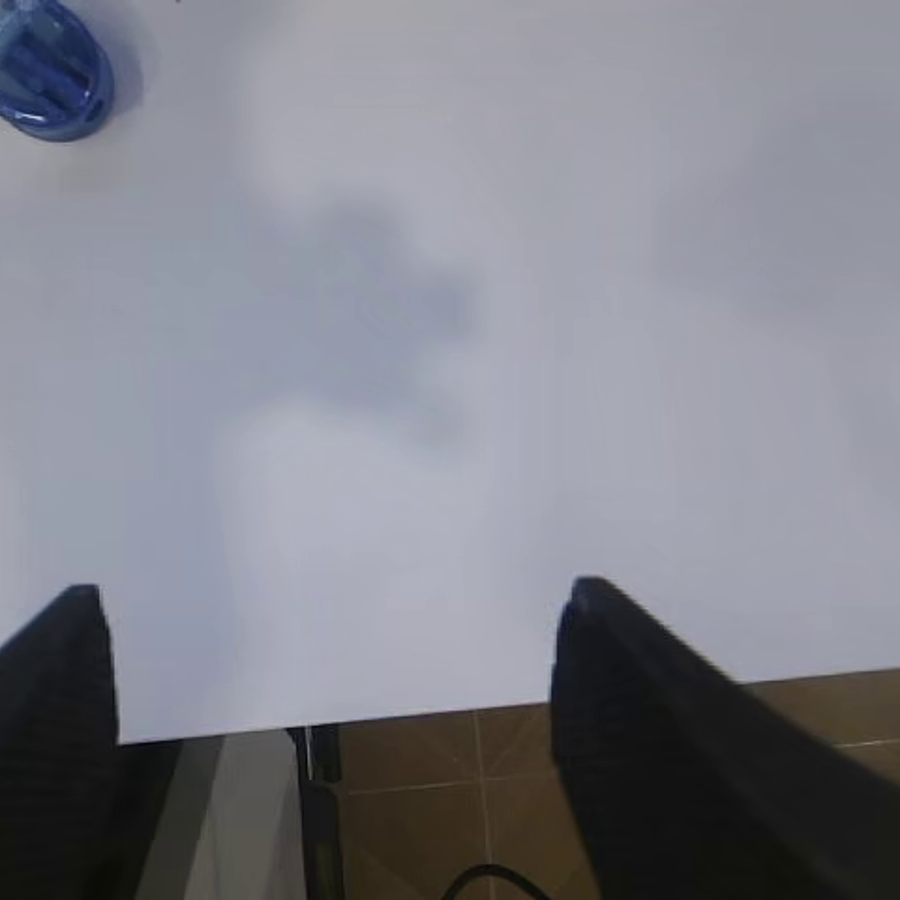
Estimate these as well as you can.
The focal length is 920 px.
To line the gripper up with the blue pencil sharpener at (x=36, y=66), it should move 0.08 m left and 0.05 m up.
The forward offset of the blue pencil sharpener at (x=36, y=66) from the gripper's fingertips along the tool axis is 0.18 m.
